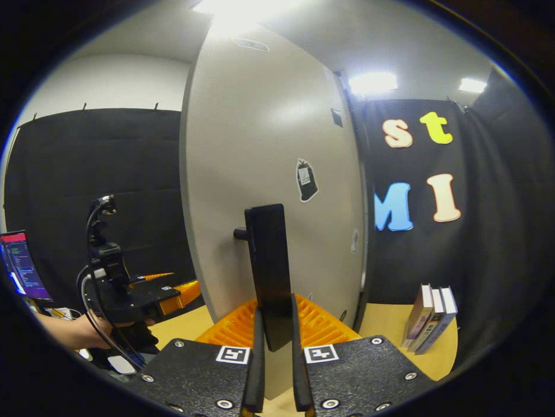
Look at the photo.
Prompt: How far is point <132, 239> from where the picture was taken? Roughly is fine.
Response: 26 in

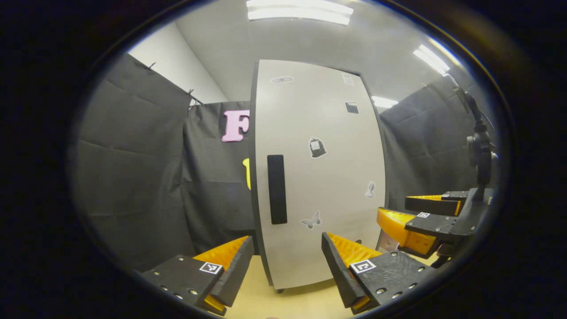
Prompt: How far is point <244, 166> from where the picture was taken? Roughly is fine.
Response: 18 in

